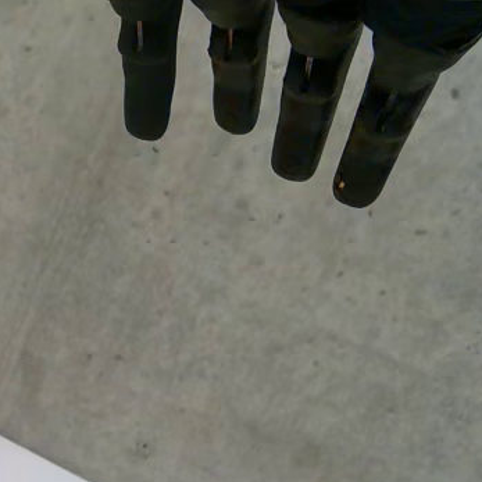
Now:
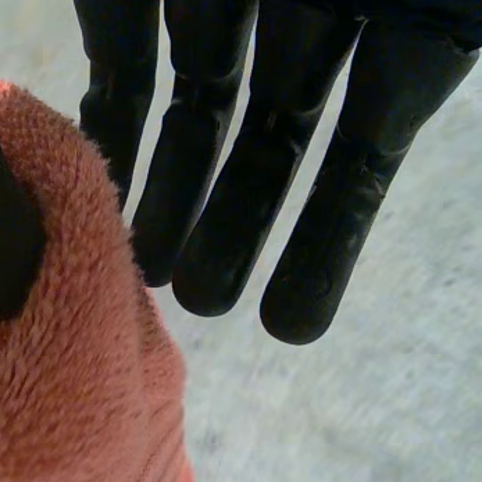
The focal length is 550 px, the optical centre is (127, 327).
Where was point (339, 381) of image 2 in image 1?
[254, 376]
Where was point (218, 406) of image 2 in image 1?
[145, 414]
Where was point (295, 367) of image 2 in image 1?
[212, 368]
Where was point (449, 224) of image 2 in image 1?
[333, 220]
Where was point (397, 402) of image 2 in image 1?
[308, 389]
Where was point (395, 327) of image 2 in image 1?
[297, 320]
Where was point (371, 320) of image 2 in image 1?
[275, 316]
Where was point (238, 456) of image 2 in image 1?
[169, 459]
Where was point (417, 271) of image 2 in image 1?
[311, 266]
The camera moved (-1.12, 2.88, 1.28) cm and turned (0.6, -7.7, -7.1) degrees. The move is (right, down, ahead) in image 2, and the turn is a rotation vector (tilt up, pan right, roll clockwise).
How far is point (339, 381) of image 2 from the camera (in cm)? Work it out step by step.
In image 1: (254, 376)
Lens distortion: small
Without the rotation = (254, 376) rotated by (-0.6, 7.7, 7.1) degrees = (327, 405)
Disparity in y = 405 - 381 = 24 px
Pixels from centre = 405 - 327 = 78 px
Depth = (focal length · move down - pixels from centre · move ahead) / disparity = (550 · 2.88 - 78 · 1.28) / 24 = (1584 - 99.84) / 24 = 1484.16 / 24 = 61.8 cm
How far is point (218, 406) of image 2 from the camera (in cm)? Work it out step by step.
In image 1: (145, 414)
Lens distortion: small
Without the rotation = (145, 414) rotated by (-0.6, 7.7, 7.1) degrees = (208, 427)
Disparity in y = 427 - 406 = 21 px
Pixels from centre = 427 - 327 = 100 px
Depth = (focal length · move down - pixels from centre · move ahead) / disparity = (550 · 2.88 - 100 · 1.28) / 21 = (1584 - 128) / 21 = 1456 / 21 = 69.3 cm
